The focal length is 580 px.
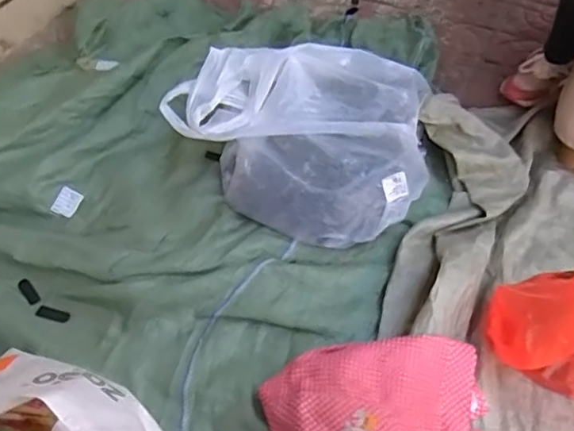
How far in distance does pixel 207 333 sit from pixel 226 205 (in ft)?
0.84

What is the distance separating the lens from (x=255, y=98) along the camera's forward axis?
100.2cm

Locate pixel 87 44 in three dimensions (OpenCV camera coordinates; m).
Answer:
(-0.444, -0.380, 1.289)

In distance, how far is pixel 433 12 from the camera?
4.484ft

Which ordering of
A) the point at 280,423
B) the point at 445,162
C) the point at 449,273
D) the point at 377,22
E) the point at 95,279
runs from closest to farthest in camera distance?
the point at 280,423
the point at 449,273
the point at 95,279
the point at 445,162
the point at 377,22

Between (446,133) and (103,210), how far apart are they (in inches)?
24.73

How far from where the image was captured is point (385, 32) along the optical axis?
131.7 centimetres

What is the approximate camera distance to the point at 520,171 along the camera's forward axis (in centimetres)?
100.6

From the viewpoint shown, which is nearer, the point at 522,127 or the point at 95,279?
the point at 95,279

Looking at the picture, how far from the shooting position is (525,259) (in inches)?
36.88

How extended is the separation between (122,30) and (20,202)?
520 millimetres

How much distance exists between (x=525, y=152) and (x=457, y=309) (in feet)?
1.22

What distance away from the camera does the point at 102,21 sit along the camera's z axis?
1307mm

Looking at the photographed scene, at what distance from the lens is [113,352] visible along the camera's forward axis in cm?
86.0

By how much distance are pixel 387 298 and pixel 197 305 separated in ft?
0.96

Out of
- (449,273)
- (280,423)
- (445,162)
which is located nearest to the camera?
(280,423)

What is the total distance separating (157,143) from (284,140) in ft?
1.04

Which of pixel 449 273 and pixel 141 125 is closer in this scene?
pixel 449 273

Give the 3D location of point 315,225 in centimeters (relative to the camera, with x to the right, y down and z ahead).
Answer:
(4.6, 1.7, 94.3)

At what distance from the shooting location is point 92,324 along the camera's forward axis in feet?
2.92

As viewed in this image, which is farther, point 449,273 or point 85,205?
point 85,205

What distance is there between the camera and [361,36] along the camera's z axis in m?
1.31

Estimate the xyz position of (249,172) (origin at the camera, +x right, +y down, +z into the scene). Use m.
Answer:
(-0.064, -0.072, 0.976)
